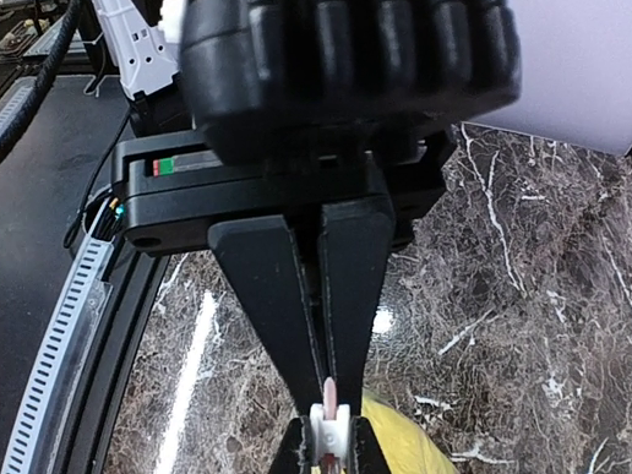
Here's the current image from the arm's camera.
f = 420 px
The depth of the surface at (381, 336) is forty-three centimetres.
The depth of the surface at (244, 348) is forty-three centimetres.
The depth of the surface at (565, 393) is thirty-nine centimetres.
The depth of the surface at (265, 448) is thirty-seven centimetres.
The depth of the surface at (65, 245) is forty-eight centimetres.
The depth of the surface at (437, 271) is forty-seven centimetres.
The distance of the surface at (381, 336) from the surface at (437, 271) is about eleven centimetres.
